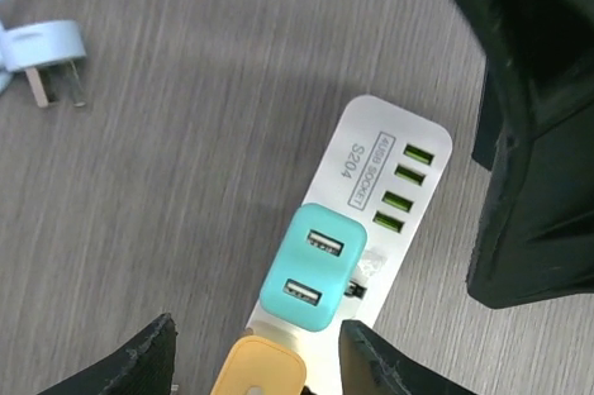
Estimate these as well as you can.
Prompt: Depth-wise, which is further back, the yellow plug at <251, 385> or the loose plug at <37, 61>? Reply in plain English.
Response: Ranking the yellow plug at <251, 385> and the loose plug at <37, 61> by depth, the farther comes out as the loose plug.

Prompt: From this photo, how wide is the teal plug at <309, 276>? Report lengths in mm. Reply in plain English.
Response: The physical width of the teal plug at <309, 276> comes out to 25 millimetres.

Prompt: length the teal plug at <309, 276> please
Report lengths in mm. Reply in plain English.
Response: The longest side of the teal plug at <309, 276> is approximately 39 millimetres.

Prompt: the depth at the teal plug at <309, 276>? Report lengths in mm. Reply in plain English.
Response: From where the picture was taken, the teal plug at <309, 276> is about 164 millimetres away.

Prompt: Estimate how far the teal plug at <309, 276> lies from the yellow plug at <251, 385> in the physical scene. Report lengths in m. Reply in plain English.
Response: Between the yellow plug at <251, 385> and the teal plug at <309, 276>, the distance is 0.042 metres.

